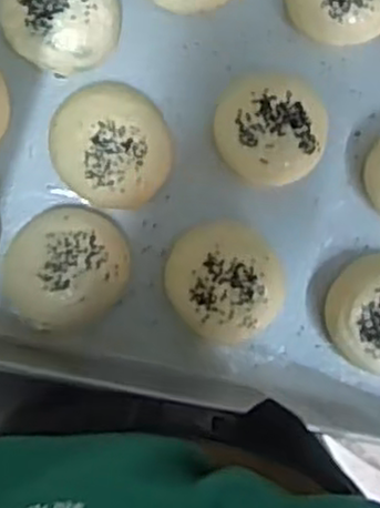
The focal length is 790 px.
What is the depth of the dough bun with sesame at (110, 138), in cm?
59.3
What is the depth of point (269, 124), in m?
0.576
